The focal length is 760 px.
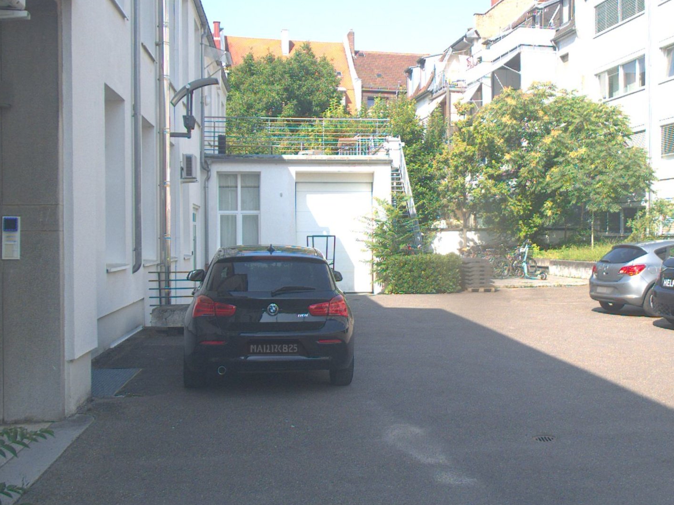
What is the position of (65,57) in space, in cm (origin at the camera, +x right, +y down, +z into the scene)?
(-227, -156, 654)

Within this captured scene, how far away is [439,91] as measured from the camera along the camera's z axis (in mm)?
51396

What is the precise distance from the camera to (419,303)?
712 inches

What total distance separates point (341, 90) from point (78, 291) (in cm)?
6196

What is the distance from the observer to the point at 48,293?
6.41 metres

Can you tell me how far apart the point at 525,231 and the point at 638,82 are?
27.1 feet

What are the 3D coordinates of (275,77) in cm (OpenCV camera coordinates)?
(-429, -1178, 5397)

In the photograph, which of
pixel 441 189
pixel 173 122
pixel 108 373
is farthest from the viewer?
pixel 441 189

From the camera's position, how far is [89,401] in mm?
7055

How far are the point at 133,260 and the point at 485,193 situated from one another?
65.9ft

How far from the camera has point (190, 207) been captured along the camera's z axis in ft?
66.0

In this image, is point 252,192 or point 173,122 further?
point 252,192

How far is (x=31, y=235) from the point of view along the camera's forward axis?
21.0ft

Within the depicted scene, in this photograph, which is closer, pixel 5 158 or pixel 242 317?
pixel 5 158

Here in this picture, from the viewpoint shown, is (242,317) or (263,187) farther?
(263,187)

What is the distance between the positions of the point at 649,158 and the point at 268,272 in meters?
24.5

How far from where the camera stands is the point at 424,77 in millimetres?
55244

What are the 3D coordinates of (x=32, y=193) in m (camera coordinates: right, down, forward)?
(-2.46, -0.46, 6.38)

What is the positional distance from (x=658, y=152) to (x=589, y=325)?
19896mm

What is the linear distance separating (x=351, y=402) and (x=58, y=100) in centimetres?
372

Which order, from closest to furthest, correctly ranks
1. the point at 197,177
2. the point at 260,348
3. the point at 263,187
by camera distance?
the point at 260,348 → the point at 197,177 → the point at 263,187

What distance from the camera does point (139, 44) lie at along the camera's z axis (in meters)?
12.2

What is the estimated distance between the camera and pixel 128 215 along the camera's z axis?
466 inches
